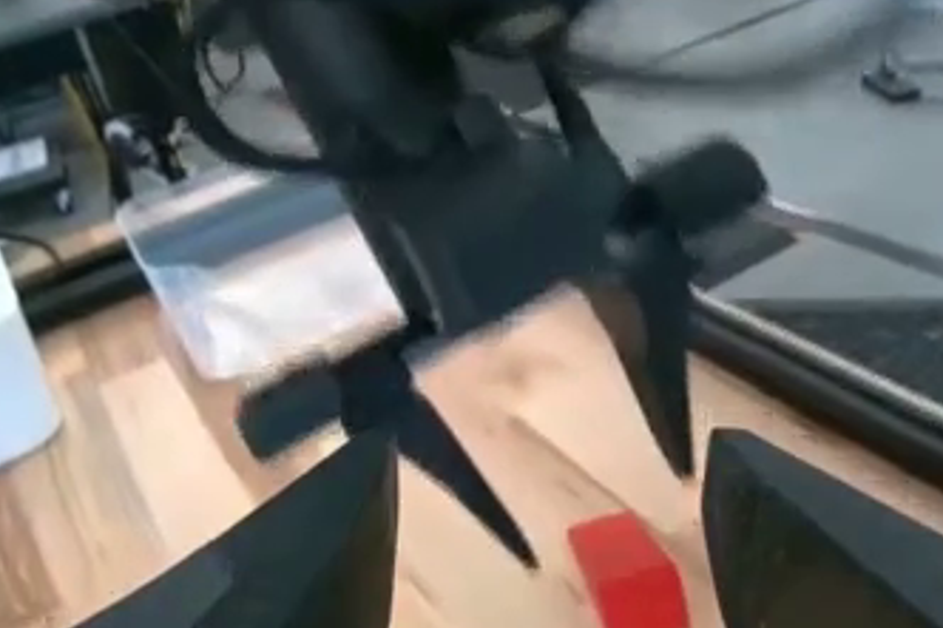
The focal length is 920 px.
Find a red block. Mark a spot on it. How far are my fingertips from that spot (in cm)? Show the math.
Where the fingertips would meet: pixel (553, 475), depth ~ 10.9 cm
Red block: pixel (629, 569), depth ~ 33.5 cm
Forward = object depth - fingertip depth = 33.5 - 10.9 = 22.6 cm
Right of the fingertips ~ 4.9 cm
Down from the fingertips ~ 7.3 cm
Distance = sqrt(forward**2 + right**2 + down**2) = sqrt(22.6**2 + 4.9**2 + 7.3**2) = 24.2 cm
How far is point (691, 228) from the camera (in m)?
0.296
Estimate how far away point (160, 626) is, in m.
0.062
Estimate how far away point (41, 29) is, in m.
1.025
